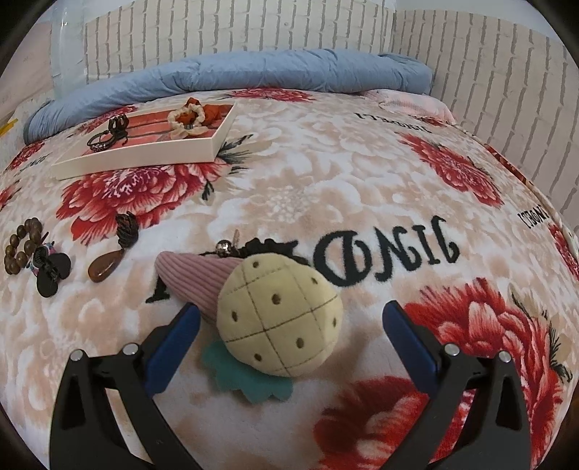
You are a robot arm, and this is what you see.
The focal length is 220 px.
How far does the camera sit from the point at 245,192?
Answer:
22.4 cm
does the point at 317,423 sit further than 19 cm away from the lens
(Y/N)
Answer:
N
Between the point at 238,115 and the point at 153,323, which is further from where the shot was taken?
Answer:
the point at 238,115
